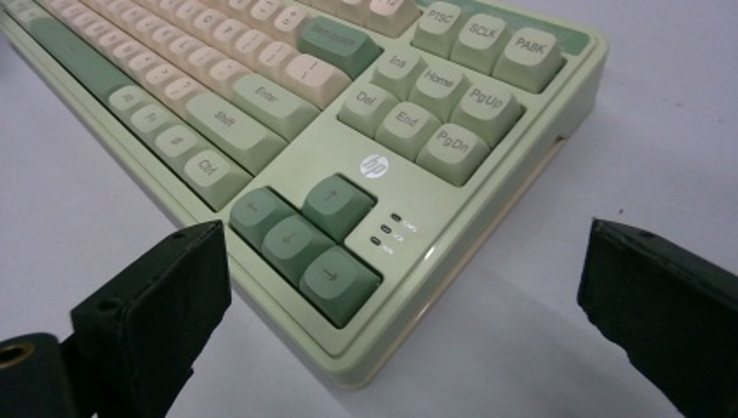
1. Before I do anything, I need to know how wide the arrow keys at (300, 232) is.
The physical width of the arrow keys at (300, 232) comes out to 17 mm.
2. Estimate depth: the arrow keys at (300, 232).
Relative to the camera, the arrow keys at (300, 232) sits at a depth of 118 mm.
